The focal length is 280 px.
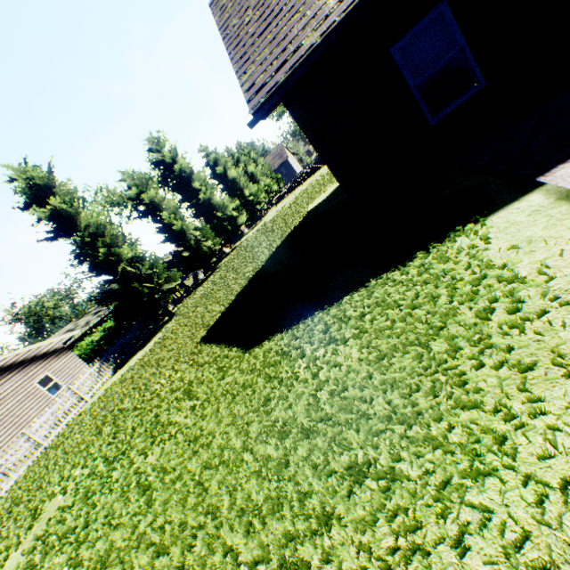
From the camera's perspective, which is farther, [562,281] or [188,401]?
[188,401]

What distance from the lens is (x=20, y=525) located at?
666cm

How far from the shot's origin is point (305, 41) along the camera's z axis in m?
5.48

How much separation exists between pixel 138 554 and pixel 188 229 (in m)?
23.9

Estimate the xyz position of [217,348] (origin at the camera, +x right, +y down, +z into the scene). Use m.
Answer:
(-1.55, 1.47, 6.58)

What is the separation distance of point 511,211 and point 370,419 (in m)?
2.93

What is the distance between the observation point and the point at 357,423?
99.9 inches

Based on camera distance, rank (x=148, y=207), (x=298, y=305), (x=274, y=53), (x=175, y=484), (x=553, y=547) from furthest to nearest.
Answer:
(x=148, y=207)
(x=274, y=53)
(x=298, y=305)
(x=175, y=484)
(x=553, y=547)

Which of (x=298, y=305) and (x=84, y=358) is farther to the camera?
(x=84, y=358)

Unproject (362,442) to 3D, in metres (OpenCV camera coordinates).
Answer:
(0.64, 1.31, 2.38)

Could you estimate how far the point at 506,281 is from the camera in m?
2.66

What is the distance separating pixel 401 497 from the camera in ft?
6.07

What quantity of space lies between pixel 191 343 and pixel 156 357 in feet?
10.7

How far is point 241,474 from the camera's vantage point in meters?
2.99

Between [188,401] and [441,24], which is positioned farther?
[441,24]

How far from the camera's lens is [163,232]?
2377 cm

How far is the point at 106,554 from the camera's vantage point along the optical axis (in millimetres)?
3486

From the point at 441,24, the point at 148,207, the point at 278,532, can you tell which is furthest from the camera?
the point at 148,207

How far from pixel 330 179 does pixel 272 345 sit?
16.5 m

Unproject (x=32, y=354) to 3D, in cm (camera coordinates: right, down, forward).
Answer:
(-1752, 479, 1978)

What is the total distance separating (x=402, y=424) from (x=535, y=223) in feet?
8.25

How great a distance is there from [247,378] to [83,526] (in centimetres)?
354

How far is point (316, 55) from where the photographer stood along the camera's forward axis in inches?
204
